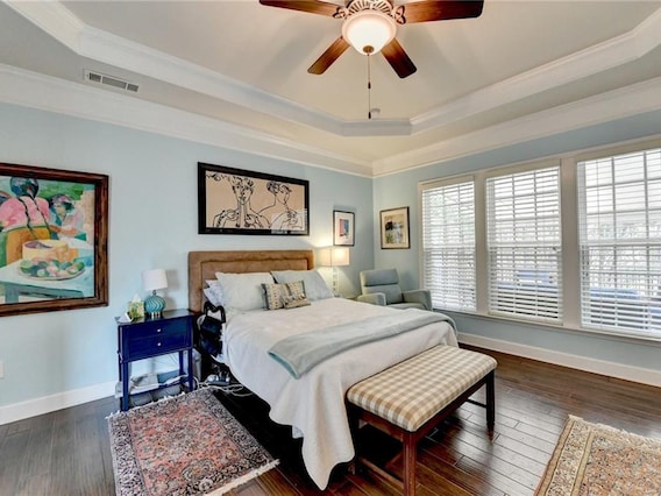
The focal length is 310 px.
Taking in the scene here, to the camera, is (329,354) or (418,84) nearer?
(329,354)

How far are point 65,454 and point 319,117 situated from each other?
147 inches

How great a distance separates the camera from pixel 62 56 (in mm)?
2428

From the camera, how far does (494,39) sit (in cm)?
239

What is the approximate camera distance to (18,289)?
2.60 m

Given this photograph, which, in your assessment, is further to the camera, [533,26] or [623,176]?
[623,176]

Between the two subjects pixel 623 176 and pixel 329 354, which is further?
pixel 623 176

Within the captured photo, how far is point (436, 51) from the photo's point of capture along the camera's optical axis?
2.56 m

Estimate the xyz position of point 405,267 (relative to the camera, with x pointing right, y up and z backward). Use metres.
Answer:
(1.21, -0.31, -4.92)

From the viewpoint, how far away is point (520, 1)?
204cm

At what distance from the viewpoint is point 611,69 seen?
98.8 inches

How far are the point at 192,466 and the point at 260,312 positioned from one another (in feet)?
4.47

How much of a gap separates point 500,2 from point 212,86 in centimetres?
245

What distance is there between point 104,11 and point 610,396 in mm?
4937

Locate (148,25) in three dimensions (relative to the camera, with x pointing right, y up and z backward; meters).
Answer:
(-1.32, 1.62, -2.32)

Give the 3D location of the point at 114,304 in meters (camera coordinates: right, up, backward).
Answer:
(-2.02, -0.53, -3.00)

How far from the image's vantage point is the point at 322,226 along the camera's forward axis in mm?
4698

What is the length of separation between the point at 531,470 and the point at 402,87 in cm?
328

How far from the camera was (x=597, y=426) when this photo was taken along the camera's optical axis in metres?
2.13

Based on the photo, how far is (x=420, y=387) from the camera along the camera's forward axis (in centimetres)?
180

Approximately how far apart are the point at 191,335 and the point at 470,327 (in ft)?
11.2

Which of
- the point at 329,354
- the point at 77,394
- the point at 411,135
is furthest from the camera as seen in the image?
the point at 411,135

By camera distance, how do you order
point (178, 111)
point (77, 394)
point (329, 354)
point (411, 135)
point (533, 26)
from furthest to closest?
point (411, 135)
point (178, 111)
point (77, 394)
point (533, 26)
point (329, 354)
